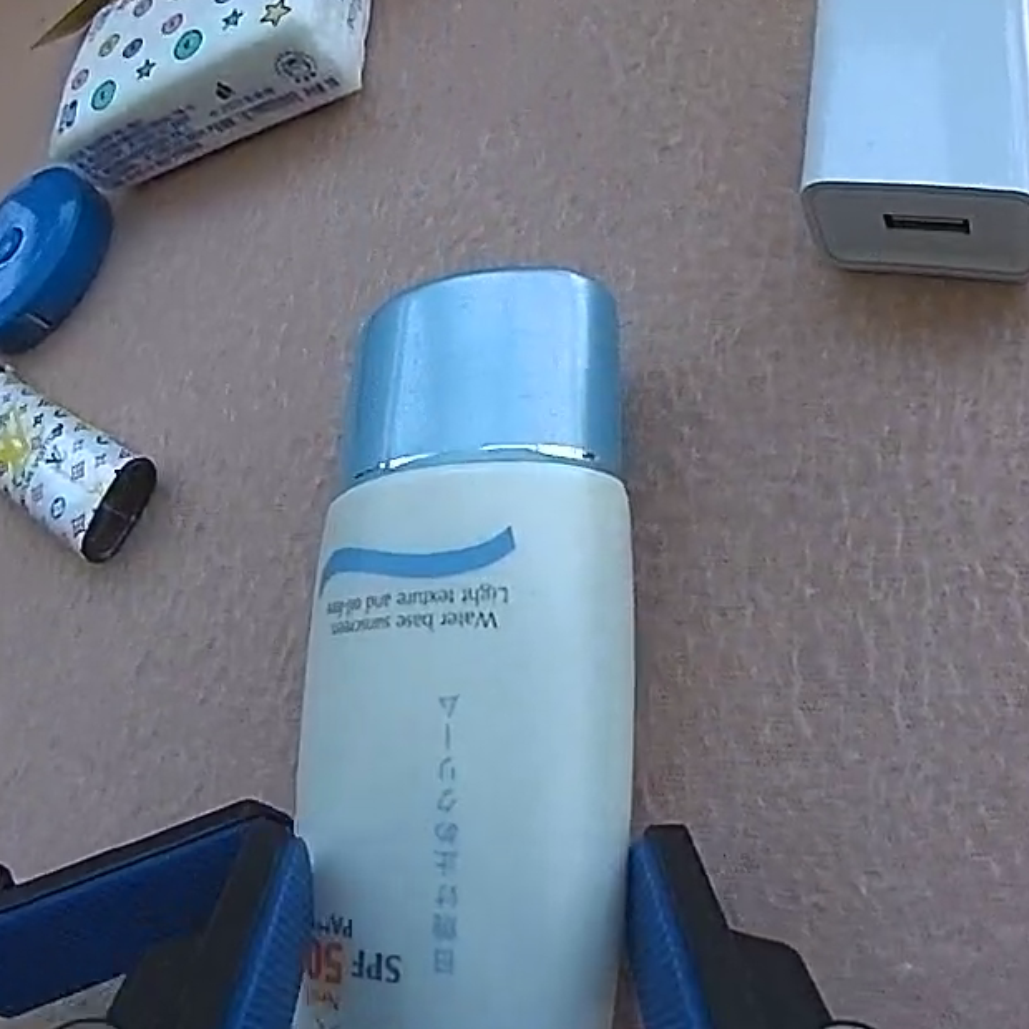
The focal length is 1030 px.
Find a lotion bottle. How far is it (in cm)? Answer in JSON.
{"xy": [462, 799], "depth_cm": 11.1}
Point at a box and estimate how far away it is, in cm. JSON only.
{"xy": [241, 42], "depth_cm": 18.2}
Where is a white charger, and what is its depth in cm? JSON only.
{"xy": [923, 170], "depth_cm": 11.4}
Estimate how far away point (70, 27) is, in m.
0.258
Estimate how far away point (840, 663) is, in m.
0.124
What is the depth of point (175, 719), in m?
0.173
